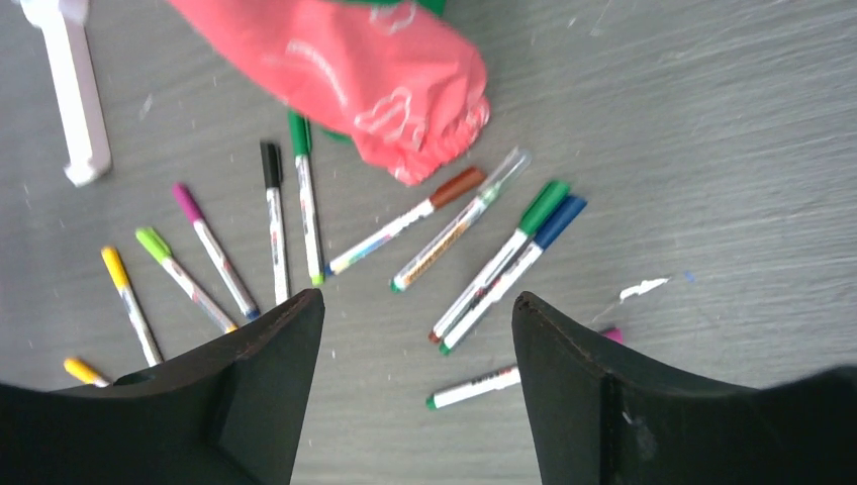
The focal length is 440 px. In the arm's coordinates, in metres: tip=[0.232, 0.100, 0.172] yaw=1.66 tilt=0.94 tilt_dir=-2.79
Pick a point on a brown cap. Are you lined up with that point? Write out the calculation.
Brown cap: pixel (468, 179)
Going straight down, the gripper lands at: (495, 278)
Error right in the image ≈ -0.018 m
Error up in the image ≈ 0.067 m
Image right, in the arm's axes = (cos(yaw), sin(yaw)) = (cos(1.66), sin(1.66)) = (-0.089, 0.996)
Image up, in the arm's axes = (-sin(yaw), cos(yaw)) = (-0.996, -0.089)
Move = error right × image right + error up × image up = -0.018 × (-0.089, 0.996) + 0.067 × (-0.996, -0.089) = (-0.065, -0.024) m
Goal = tip + move = (0.232, 0.100) + (-0.065, -0.024) = (0.167, 0.076) m
Distance to move = √((-0.065)² + (-0.024)²) = 0.069 m
Lined up (within 0.02 m)? 0.069 ≥ 0.02, so no
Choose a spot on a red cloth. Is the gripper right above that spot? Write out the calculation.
Red cloth: pixel (370, 68)
Going straight down, the gripper lands at: (495, 278)
Error right in the image ≈ -0.037 m
Error up in the image ≈ 0.102 m
Image right, in the arm's axes = (cos(yaw), sin(yaw)) = (cos(1.66), sin(1.66)) = (-0.089, 0.996)
Image up, in the arm's axes = (-sin(yaw), cos(yaw)) = (-0.996, -0.089)
Move = error right × image right + error up × image up = -0.037 × (-0.089, 0.996) + 0.102 × (-0.996, -0.089) = (-0.098, -0.046) m
Goal = tip + move = (0.232, 0.100) + (-0.098, -0.046) = (0.134, 0.054) m
Distance to move = √((-0.098)² + (-0.046)²) = 0.108 m
Lined up (within 0.02 m)? 0.108 ≥ 0.02, so no
